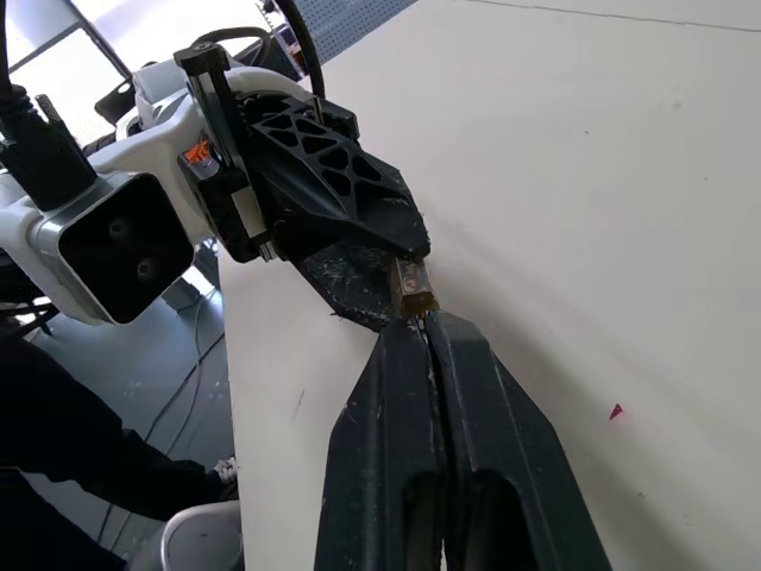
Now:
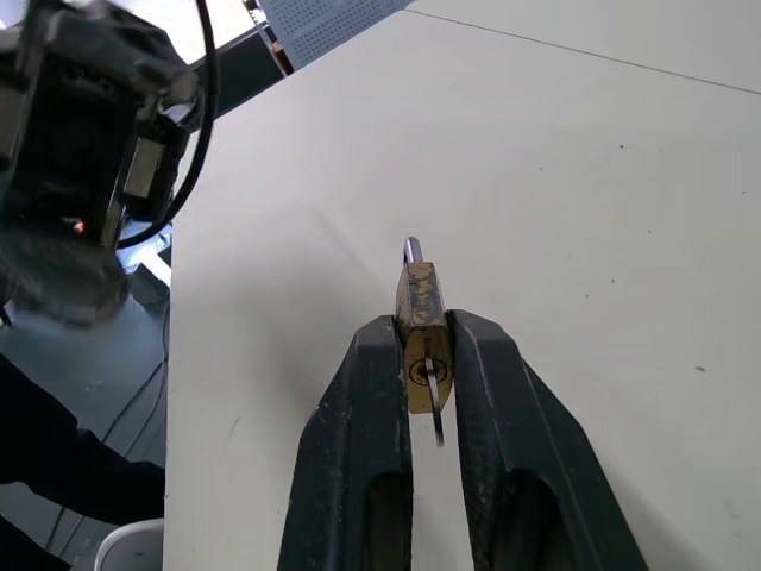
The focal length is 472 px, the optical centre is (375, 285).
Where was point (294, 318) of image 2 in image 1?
hidden
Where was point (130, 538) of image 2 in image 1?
[193, 520]
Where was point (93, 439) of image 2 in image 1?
[137, 438]
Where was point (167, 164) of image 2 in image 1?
moved
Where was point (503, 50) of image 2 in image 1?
[532, 29]
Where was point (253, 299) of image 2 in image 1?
[302, 283]
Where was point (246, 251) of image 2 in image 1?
hidden
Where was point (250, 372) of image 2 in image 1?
[306, 351]
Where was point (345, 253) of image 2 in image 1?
hidden
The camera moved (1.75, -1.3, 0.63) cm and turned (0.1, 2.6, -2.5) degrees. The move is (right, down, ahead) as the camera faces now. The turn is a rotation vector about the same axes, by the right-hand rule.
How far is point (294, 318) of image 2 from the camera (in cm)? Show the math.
Same point in image 1: hidden, so can't triangulate
Depth by eye ~ 29.0 cm
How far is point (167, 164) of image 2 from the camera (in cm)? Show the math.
Same point in image 1: it moved, so can't triangulate
Depth by eye ~ 16.8 cm
